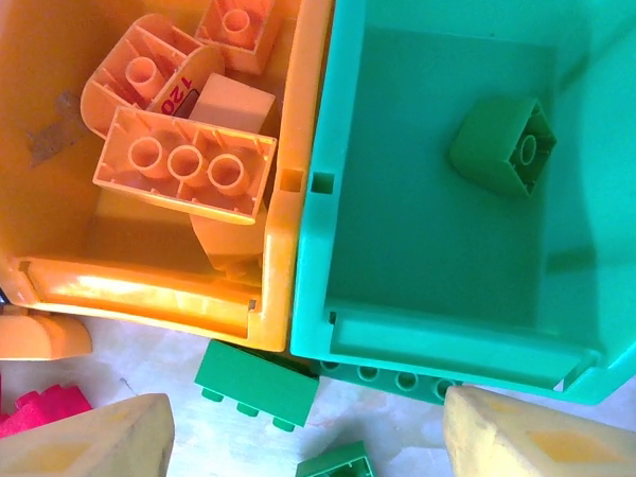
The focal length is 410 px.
To be level with the green container located at 431,274, the gripper must still advance 4.1 inches.
Relative to the jaws, the side-to-side position of the green container located at 431,274 is 2.4 inches right.
In the gripper's forward direction, the gap from the tips to the orange bin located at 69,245 measures 4.2 inches.
